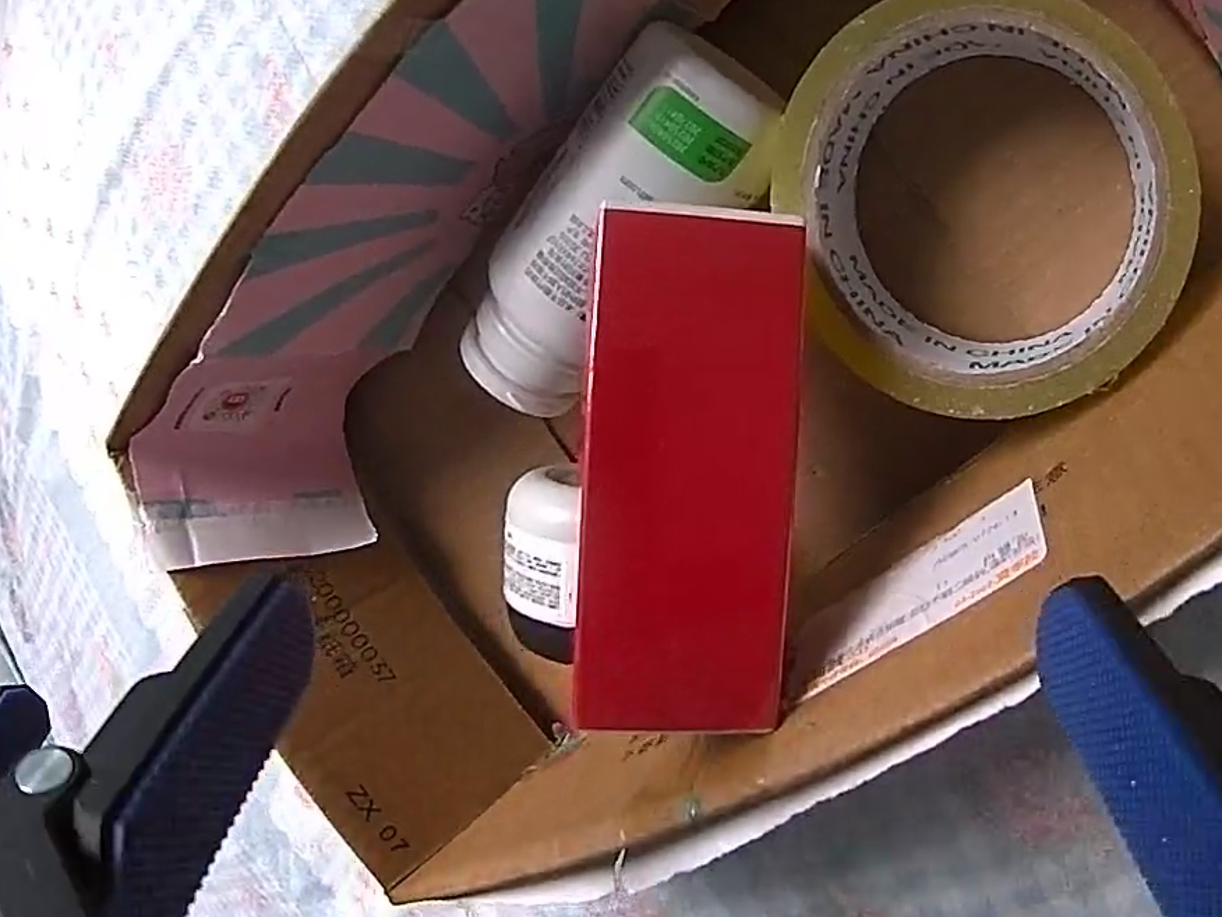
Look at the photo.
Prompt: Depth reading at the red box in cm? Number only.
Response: 16.6

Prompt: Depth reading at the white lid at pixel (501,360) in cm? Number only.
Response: 23.1

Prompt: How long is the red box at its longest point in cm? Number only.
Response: 10.3

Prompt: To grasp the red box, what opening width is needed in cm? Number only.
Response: 4.2

